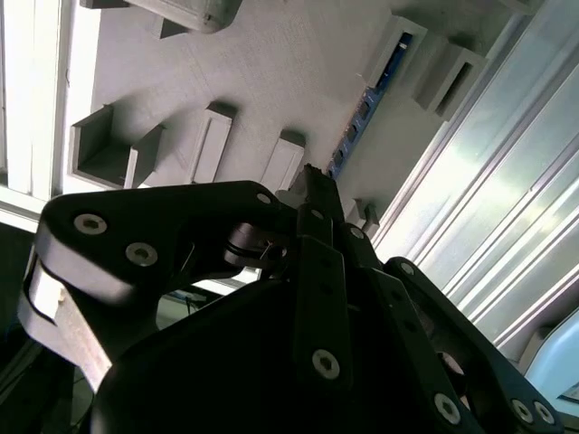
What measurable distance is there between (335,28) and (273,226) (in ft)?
0.45

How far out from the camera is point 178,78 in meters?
0.21

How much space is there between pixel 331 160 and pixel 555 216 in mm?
170

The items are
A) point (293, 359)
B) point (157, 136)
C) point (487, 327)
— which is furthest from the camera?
point (487, 327)

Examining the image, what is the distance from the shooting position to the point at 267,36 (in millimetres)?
199

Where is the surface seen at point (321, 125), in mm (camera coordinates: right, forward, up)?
(21, 224, 56)

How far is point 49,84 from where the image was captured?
22.5cm

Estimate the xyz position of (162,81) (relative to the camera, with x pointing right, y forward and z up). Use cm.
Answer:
(-7.6, 21.5, 8.0)

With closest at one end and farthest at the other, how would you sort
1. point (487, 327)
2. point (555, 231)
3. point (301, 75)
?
point (301, 75)
point (555, 231)
point (487, 327)

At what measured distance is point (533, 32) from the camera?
0.20 metres

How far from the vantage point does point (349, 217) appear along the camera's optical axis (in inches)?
9.76

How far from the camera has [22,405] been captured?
1.51 m

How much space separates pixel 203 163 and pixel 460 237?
0.20m

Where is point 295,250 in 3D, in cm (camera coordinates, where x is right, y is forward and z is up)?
(0.2, 9.6, -1.0)

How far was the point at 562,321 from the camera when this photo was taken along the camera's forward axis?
0.28m

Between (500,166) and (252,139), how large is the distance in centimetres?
16.6

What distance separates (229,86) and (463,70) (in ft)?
0.42

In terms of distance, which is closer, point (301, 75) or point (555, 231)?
point (301, 75)

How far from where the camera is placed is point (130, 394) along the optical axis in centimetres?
5.3

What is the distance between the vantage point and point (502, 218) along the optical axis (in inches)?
10.13

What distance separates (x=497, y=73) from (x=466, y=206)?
0.296 ft

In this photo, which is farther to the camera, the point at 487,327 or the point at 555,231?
the point at 487,327

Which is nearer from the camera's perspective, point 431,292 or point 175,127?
point 431,292
